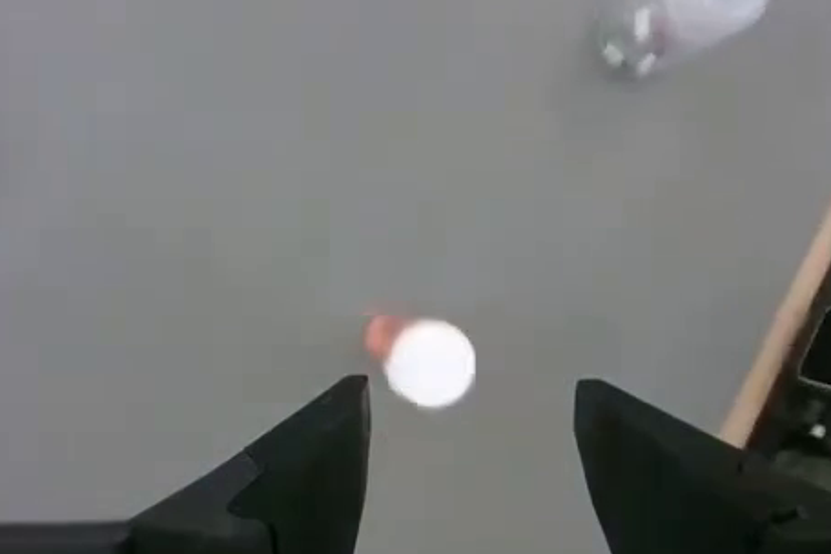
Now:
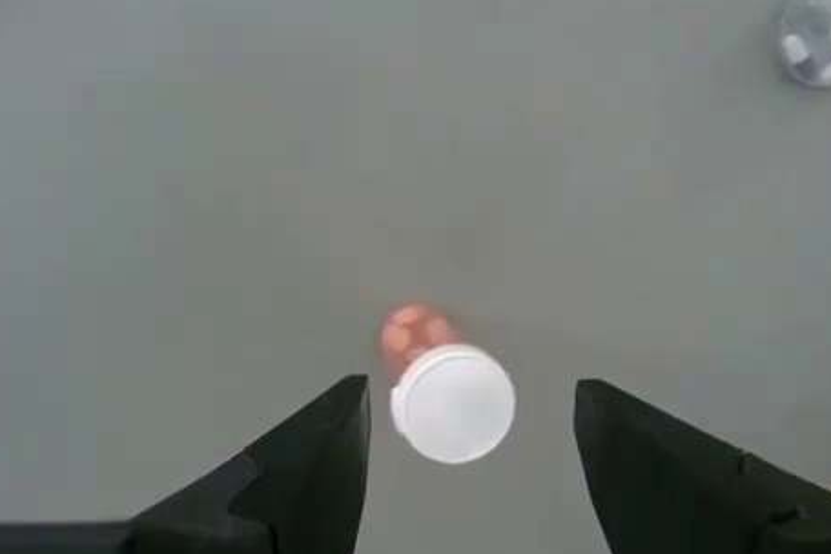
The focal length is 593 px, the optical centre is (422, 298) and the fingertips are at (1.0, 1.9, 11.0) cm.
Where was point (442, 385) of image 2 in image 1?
[415, 350]
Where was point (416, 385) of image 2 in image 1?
[397, 354]
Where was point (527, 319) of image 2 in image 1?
[472, 300]
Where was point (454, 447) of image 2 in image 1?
[434, 393]
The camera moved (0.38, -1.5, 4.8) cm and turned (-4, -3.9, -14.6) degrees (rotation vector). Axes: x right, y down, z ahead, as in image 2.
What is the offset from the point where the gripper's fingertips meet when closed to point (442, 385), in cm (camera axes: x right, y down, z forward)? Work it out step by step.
Match in image 1: (415, 350)
Lens distortion: small
With the camera's turn undone = (415, 350) rotated by (4, 3.9, 14.6) degrees = (447, 311)
Shift in y = 311 - 385 = -74 px
Pixels from centre = 311 - 298 = 13 px
Depth = (focal length * move down - pixels from centre * move ahead) / shift = (593 * (-1.5) - 13 * 4.8) / (-74) = (-889.5 - 62.4) / (-74) = -951.9 / (-74) = 12.9 cm
Right of the camera = (x - centre x) * depth / focal length = (442 - 422) * 12.9 / 593 = 0.4 cm
Down from the camera = (y - centre y) * depth / focal length = (385 - 298) * 12.9 / 593 = 1.9 cm
From the fingertips = (right, down, depth) - fingertips = (0.4, 1.9, 12.9) - (1.0, 1.9, 11.0) = (-0.6, 0.0, 1.9) cm
Would the fingertips close on that exact spot? no
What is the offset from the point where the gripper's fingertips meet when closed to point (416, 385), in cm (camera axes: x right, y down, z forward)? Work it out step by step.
Match in image 1: (397, 354)
Lens distortion: small
With the camera's turn undone = (397, 354) rotated by (4, 3.9, 14.6) degrees = (429, 310)
Shift in y = 310 - 385 = -75 px
Pixels from centre = 310 - 298 = 12 px
Depth = (focal length * move down - pixels from centre * move ahead) / shift = (593 * (-1.5) - 12 * 4.8) / (-75) = (-889.5 - 57.6) / (-75) = -947.1 / (-75) = 12.6 cm
Right of the camera = (x - centre x) * depth / focal length = (416 - 422) * 12.6 / 593 = -0.1 cm
Down from the camera = (y - centre y) * depth / focal length = (385 - 298) * 12.6 / 593 = 1.8 cm
From the fingertips = (right, down, depth) - fingertips = (-0.1, 1.8, 12.6) - (1.0, 1.9, 11.0) = (-1.1, -0.1, 1.6) cm
Would the fingertips close on that exact spot? no
